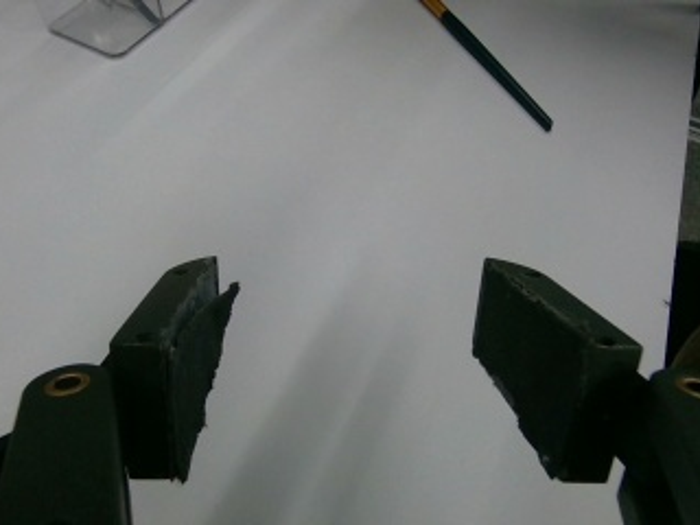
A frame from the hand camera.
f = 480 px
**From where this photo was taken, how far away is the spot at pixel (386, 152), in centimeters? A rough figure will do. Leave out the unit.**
25

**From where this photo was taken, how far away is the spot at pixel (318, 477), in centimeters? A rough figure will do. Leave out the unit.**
17

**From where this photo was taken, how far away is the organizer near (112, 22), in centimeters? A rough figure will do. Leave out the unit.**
28

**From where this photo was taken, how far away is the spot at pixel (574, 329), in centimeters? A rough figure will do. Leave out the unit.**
8

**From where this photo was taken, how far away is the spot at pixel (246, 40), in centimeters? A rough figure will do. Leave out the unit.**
29

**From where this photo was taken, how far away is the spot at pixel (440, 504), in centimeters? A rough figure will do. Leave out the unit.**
17

